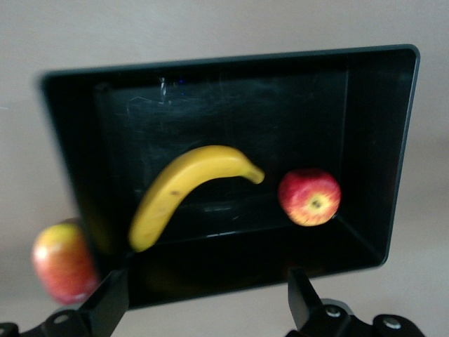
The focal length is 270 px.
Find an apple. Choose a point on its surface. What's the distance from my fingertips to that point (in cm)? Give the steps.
Where the fingertips would meet: pixel (209, 274), depth ≈ 16.4 cm
Apple: pixel (309, 197), depth ≈ 31.2 cm
Forward = object depth − fingertip depth = 31.2 − 16.4 = 14.8 cm
Right of the fingertips ≈ 10.6 cm
Down from the fingertips ≈ -3.2 cm
Straight-line distance = √(forward² + right² + down²) = √(14.8² + 10.6² + (-3.2)²) = 18.5 cm
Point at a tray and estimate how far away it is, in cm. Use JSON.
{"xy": [400, 140], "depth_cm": 27.5}
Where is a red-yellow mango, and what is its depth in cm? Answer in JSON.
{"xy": [62, 263], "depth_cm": 31.1}
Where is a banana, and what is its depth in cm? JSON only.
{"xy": [186, 189], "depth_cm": 31.3}
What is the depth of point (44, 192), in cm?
33.2
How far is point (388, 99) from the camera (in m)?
0.282
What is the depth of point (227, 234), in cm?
38.8
